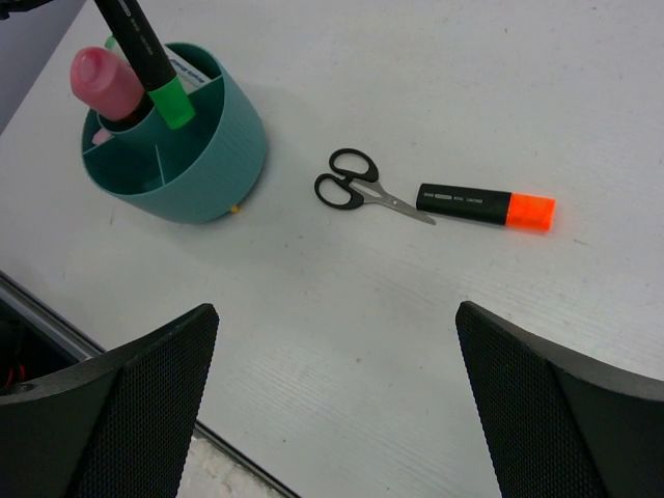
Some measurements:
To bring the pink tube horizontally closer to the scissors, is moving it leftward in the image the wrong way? yes
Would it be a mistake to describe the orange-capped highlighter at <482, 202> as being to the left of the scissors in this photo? yes
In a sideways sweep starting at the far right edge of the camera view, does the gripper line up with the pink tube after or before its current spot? after
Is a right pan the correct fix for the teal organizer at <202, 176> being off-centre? no
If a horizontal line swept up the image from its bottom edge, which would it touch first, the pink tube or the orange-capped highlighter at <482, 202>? the orange-capped highlighter
